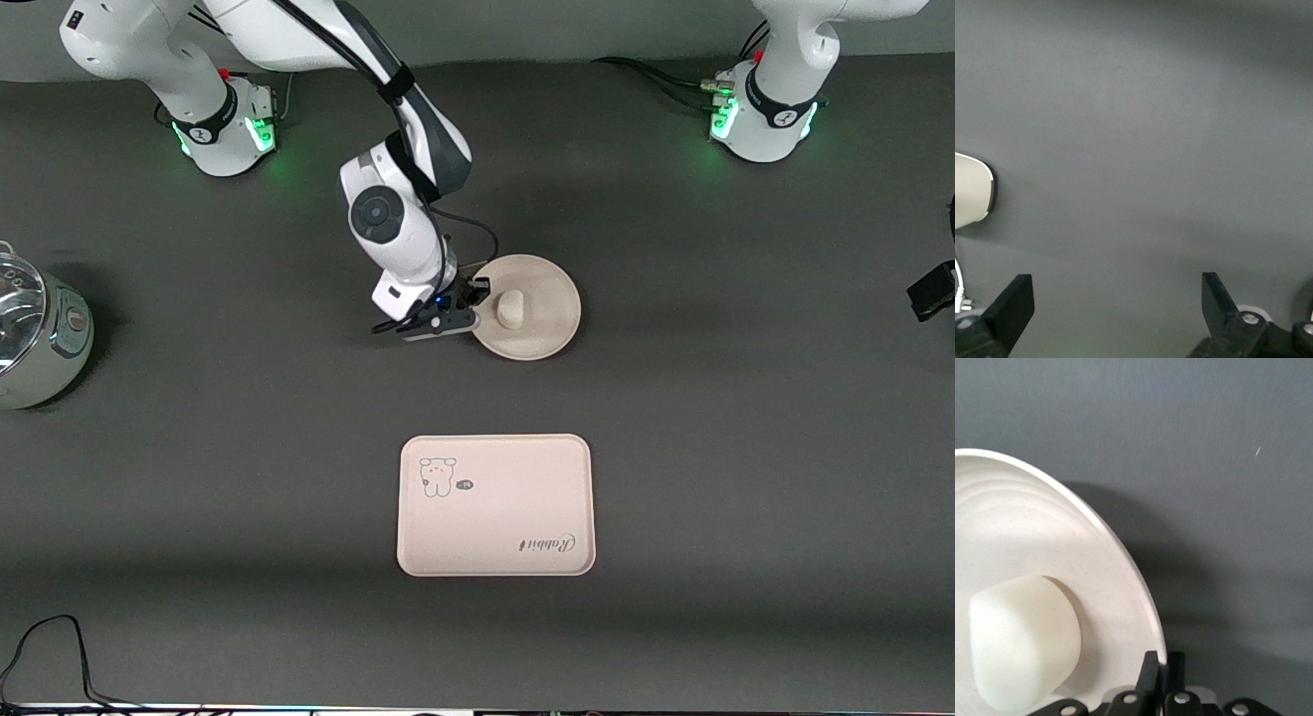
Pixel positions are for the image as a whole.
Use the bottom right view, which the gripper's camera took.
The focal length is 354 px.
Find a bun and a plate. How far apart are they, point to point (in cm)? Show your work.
Bun: at (1024, 642), depth ≈ 15.7 cm
Plate: at (1069, 533), depth ≈ 17.6 cm
Offset in the image plane ≈ 5.2 cm
Depth offset = 17.6 - 15.7 = 1.9 cm
Total distance = sqrt(offset in the image plane^2 + depth offset^2) = sqrt(5.2^2 + 1.9^2) = 5.5 cm
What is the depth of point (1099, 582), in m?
0.18
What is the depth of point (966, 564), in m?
0.19
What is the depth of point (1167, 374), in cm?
17.8
